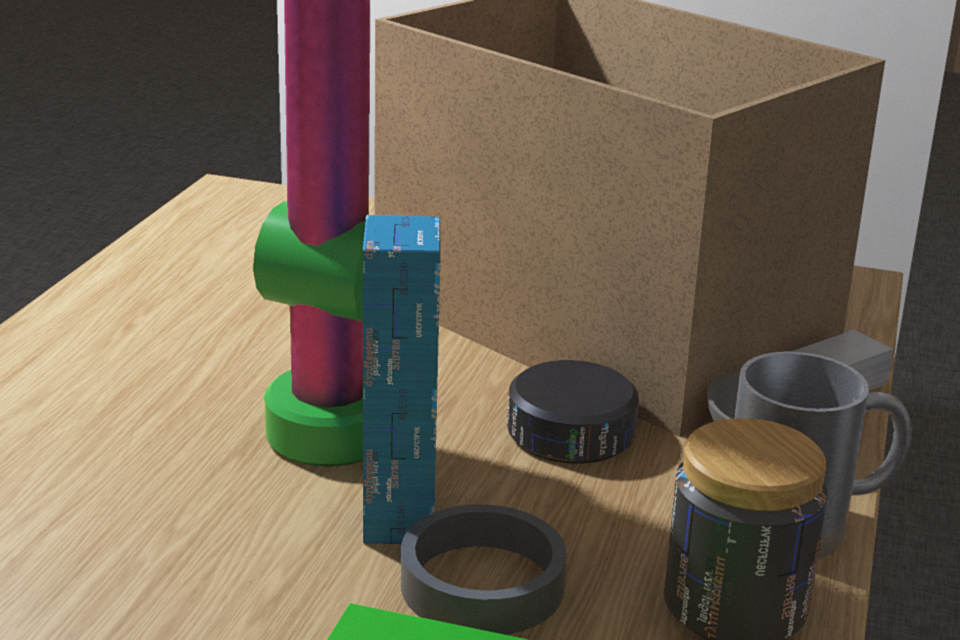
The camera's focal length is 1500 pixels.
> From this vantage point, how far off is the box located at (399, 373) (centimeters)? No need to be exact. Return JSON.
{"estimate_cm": 82}
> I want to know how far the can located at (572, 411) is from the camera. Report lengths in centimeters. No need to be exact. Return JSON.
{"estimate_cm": 95}
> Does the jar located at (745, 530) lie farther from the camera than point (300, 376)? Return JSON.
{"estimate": false}
